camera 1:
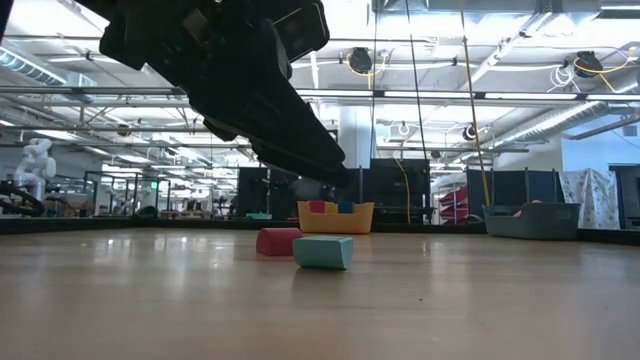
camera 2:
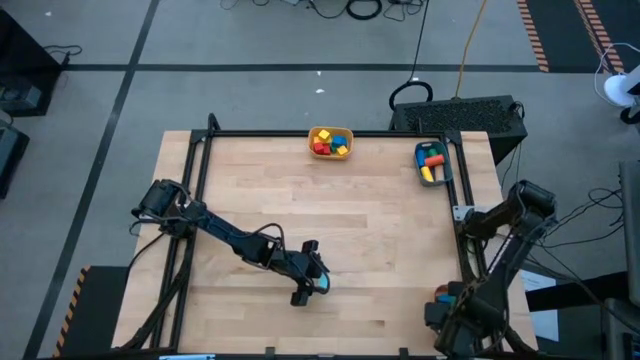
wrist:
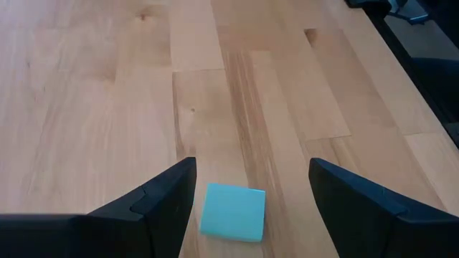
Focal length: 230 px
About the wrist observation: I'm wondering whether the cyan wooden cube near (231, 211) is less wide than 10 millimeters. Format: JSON {"answer": false}
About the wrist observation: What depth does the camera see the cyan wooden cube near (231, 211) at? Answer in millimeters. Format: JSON {"answer_mm": 135}
